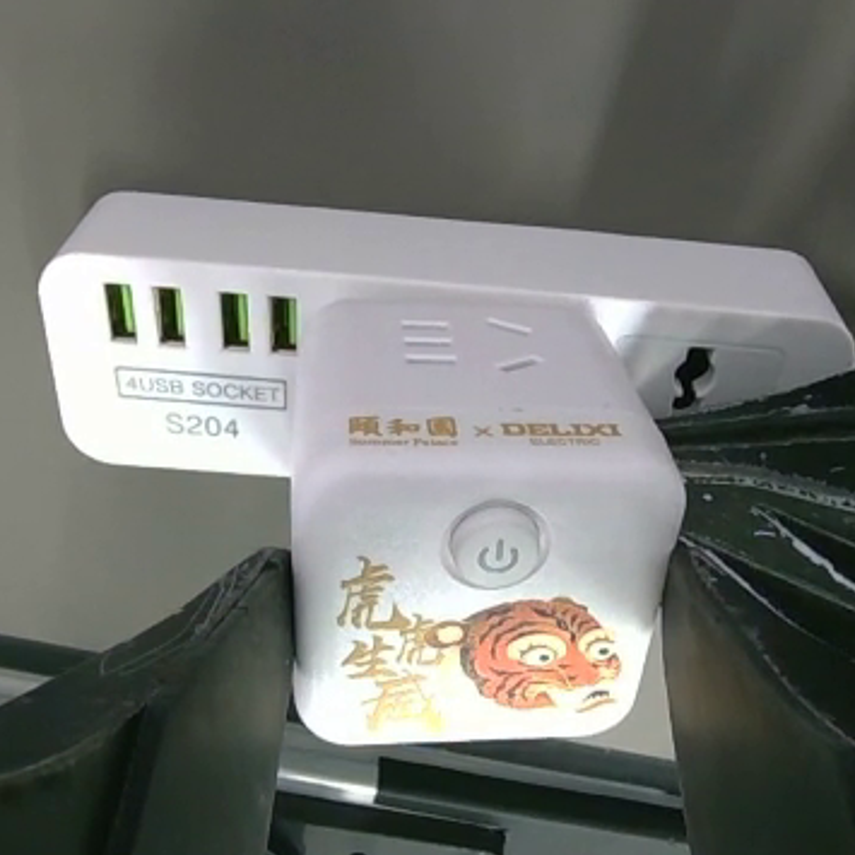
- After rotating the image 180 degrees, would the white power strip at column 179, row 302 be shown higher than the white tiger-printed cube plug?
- No.
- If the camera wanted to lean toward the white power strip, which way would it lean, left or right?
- Left.
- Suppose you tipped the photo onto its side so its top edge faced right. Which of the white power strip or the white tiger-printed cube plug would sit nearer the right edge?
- The white power strip.
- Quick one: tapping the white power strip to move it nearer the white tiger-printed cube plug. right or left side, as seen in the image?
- Left.
